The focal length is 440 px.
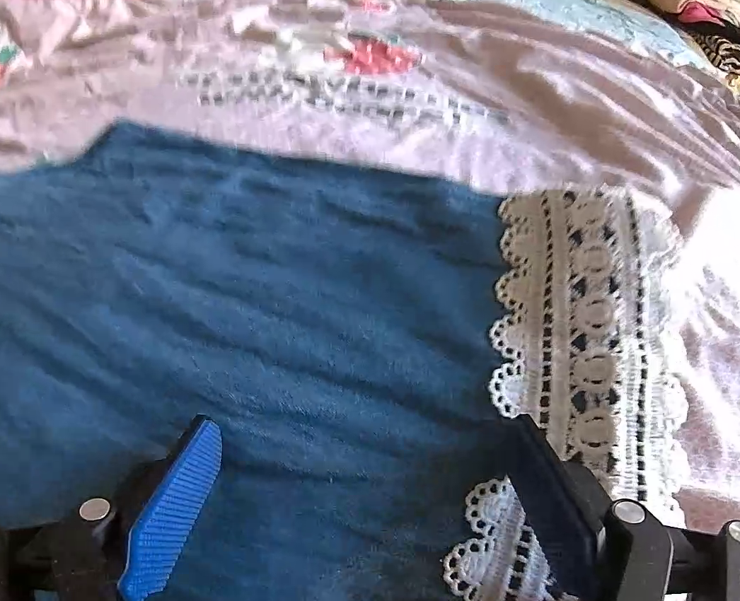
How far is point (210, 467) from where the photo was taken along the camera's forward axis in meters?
0.101

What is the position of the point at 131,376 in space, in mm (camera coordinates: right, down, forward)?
(-77, 24, 124)

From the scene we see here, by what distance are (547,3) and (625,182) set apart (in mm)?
791

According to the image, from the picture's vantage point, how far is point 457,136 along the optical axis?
9.66 inches

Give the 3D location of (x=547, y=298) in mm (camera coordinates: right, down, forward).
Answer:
(59, -1, 136)

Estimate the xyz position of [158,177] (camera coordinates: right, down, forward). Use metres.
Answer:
(-0.103, -0.061, 0.189)

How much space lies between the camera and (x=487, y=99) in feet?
0.937

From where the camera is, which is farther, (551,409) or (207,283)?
(207,283)

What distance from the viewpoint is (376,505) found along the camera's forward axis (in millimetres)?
105

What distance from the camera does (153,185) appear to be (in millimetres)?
184

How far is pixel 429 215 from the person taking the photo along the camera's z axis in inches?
6.52

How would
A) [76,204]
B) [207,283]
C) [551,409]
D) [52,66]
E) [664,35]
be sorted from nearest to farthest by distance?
1. [551,409]
2. [207,283]
3. [76,204]
4. [52,66]
5. [664,35]

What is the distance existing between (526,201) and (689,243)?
0.288 ft

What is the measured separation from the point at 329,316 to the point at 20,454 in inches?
4.73

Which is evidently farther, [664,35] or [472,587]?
[664,35]

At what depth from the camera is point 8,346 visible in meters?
0.131

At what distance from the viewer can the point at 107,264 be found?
150 millimetres

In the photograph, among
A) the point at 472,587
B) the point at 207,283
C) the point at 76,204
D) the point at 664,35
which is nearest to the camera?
the point at 472,587

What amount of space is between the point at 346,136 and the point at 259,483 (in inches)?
7.57

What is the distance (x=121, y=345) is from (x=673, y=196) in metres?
0.274

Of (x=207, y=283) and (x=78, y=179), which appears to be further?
(x=78, y=179)

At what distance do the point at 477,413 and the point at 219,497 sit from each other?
77 millimetres

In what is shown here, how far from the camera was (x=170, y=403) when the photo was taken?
11.9 centimetres
